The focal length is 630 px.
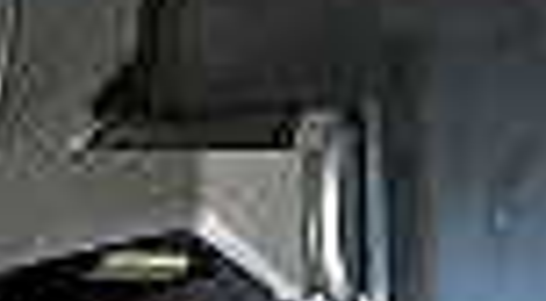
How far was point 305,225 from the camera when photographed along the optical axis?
0.319 metres

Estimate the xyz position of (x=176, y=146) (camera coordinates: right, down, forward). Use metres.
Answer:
(-0.055, -0.002, 0.370)

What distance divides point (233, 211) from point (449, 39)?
0.672 feet

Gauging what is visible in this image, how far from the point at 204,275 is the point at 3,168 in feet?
0.410

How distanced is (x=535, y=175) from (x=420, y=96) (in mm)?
86

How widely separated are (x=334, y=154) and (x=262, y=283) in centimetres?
7.9

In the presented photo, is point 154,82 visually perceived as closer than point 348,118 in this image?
No

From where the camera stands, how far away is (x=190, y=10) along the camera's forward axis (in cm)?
50.9

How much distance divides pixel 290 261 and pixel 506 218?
146 millimetres

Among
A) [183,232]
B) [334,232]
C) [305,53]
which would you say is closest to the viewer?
[183,232]

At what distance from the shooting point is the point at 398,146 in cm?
39.4

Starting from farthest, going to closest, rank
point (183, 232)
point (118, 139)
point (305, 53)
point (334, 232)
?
point (305, 53) → point (118, 139) → point (334, 232) → point (183, 232)

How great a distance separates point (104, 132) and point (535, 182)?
26.4 centimetres

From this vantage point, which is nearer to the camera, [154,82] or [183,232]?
[183,232]

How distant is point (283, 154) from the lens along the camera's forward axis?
0.302 m

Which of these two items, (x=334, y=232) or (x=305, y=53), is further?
(x=305, y=53)

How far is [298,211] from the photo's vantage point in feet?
1.025

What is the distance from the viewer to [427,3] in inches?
15.87

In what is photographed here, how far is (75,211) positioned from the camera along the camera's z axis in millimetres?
192

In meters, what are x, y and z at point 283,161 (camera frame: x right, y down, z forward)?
(0.006, 0.005, 0.302)

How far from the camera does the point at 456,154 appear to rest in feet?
1.260

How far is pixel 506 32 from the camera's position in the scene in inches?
14.97

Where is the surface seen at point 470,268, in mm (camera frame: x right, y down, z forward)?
(120, 72, 373)
